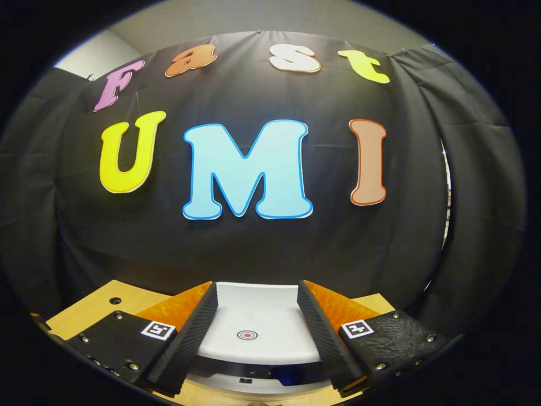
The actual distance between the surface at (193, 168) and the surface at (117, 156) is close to thirty-one centimetres.
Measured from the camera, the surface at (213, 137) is forty-three centimetres away.
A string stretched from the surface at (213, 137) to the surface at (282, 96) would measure twenty-four centimetres.
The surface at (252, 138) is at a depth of forty-three centimetres.
